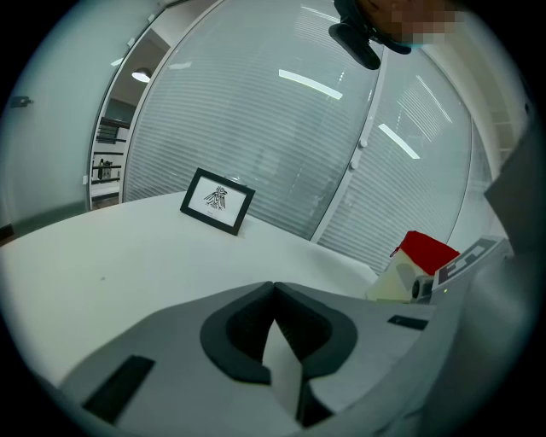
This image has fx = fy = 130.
1. Camera distance of pixel (351, 189)? Measure in millimetres. Roughly is fine. Digits only.
446
2. Camera distance of pixel (318, 174)? Measure in millimetres. Roughly is fine. Digits only.
441
3. Camera distance of pixel (227, 156)? Measure in millimetres. Roughly is fine. Digits only.
436
4. Camera distance of pixel (333, 130)? Measure in millimetres. Roughly is fine. Digits only.
393
